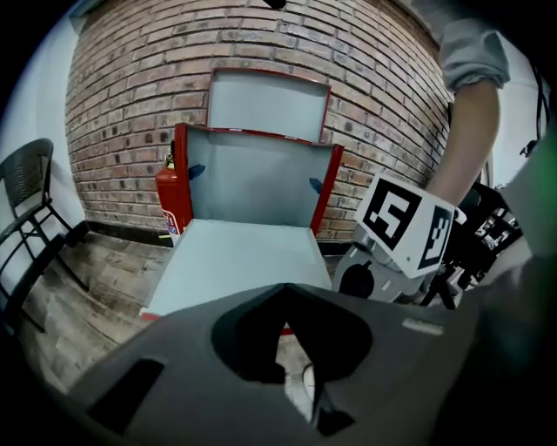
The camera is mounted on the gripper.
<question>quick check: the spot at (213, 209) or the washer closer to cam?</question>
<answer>Can't see any washer.</answer>
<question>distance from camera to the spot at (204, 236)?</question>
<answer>26.5 centimeters.</answer>
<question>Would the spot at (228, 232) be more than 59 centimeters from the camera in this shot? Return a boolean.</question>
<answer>False</answer>
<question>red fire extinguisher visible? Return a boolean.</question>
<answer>True</answer>
